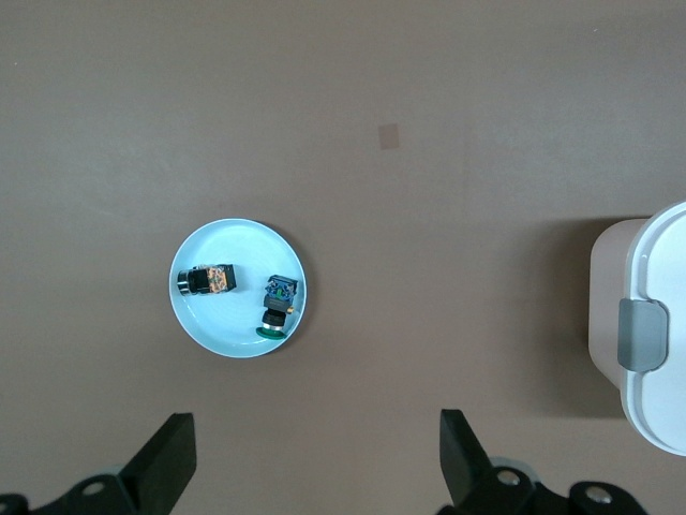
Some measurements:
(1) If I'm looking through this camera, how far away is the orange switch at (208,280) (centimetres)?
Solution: 53.0cm
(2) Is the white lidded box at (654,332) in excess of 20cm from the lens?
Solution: yes
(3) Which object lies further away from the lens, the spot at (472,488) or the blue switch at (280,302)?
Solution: the blue switch at (280,302)
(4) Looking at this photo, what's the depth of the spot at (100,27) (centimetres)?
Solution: 53.9cm
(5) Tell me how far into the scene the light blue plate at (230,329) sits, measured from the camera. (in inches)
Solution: 22.3in
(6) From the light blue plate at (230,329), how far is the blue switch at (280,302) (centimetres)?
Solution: 9.2cm
